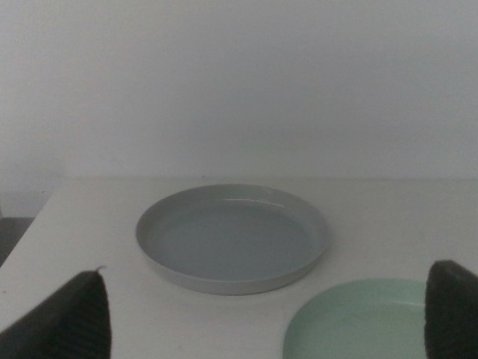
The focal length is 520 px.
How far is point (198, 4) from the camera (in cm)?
57.5
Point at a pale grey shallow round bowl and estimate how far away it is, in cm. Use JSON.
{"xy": [231, 238], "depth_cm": 52.5}
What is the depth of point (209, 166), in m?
0.659
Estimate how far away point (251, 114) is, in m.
0.632
